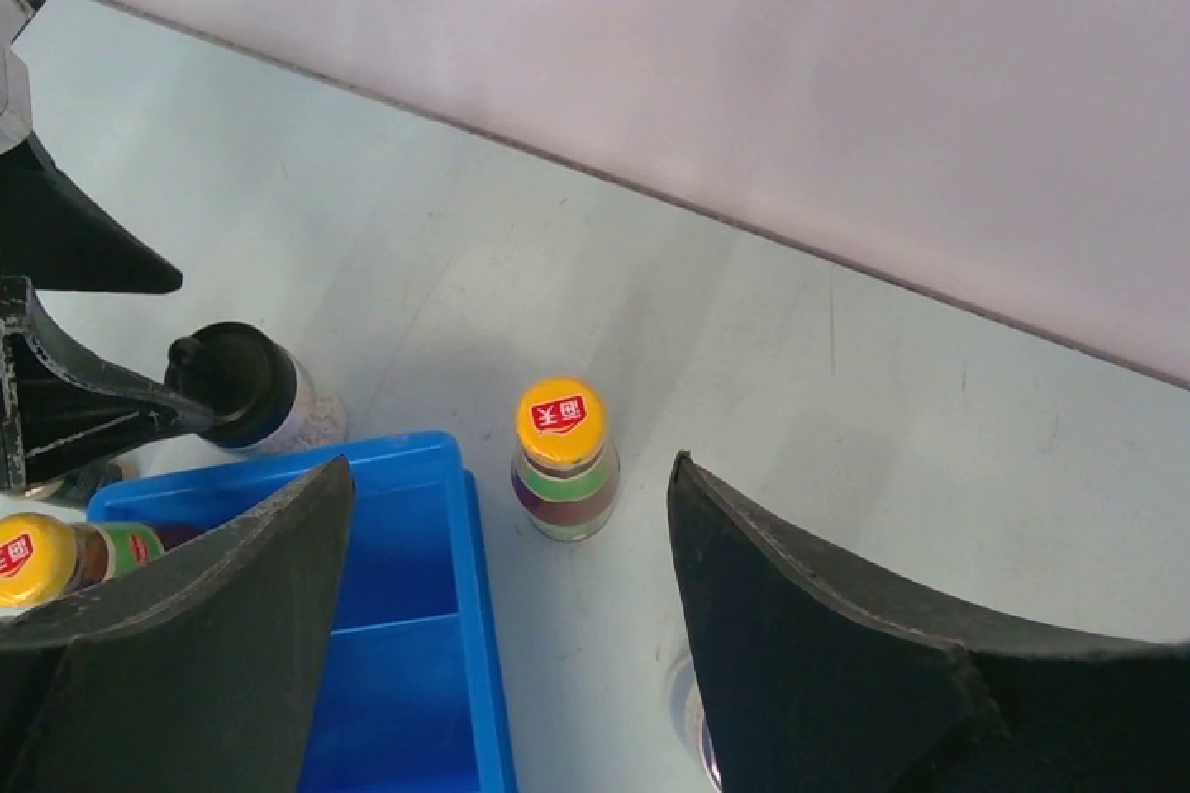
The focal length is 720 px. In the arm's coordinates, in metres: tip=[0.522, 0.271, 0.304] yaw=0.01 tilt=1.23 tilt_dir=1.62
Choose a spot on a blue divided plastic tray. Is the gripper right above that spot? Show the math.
Blue divided plastic tray: pixel (409, 734)
Going straight down, the gripper lands at: (559, 584)
Offset right in the picture ≈ -0.086 m
Offset up in the picture ≈ -0.082 m
Picture right, in the arm's axes = (cos(yaw), sin(yaw)) = (cos(0.01), sin(0.01)) = (1.000, 0.010)
Picture up, in the arm's axes = (-sin(yaw), cos(yaw)) = (-0.010, 1.000)
Move = offset right * picture right + offset up * picture up = -0.086 * (1.000, 0.010) + (-0.082) * (-0.010, 1.000) = (-0.085, -0.083) m
Target = tip + move = (0.522, 0.271) + (-0.085, -0.083) = (0.437, 0.188) m
Length of the move = sqrt((-0.085)^2 + (-0.083)^2) = 0.119 m
Lined up (within 0.02 m)? 0.119 >= 0.02, so no
